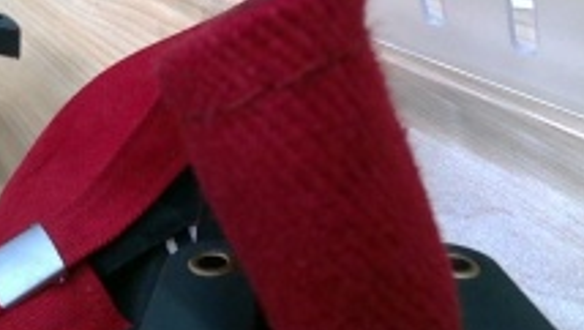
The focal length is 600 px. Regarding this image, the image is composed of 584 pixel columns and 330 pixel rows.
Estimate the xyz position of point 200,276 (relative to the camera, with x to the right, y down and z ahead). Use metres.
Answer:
(-0.012, 0.014, 0.076)

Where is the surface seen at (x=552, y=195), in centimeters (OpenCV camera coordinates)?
(9.2, 1.0, 21.7)

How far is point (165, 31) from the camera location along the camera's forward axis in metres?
0.344

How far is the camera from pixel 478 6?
0.222 m

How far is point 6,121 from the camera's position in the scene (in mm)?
337

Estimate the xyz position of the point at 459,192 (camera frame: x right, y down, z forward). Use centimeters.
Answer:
(6.2, 1.0, 22.8)

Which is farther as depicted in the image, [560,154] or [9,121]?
[9,121]

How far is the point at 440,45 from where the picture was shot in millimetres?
255

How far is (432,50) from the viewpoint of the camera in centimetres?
26.3

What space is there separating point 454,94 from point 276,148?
22.0 cm

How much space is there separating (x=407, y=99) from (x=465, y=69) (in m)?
0.027

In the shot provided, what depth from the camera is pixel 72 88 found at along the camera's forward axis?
1.108ft

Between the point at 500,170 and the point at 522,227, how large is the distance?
0.083 ft

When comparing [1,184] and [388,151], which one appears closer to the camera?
[388,151]

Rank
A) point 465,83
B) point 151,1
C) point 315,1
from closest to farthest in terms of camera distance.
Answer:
point 315,1
point 465,83
point 151,1

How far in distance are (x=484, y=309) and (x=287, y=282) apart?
29 mm

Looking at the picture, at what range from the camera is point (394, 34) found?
272mm

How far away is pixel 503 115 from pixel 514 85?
0.013m

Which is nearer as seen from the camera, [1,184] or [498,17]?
[498,17]

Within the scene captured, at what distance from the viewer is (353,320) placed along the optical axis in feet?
0.182

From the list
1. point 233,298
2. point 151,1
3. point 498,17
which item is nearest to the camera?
point 233,298

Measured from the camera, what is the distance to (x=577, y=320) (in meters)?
0.191
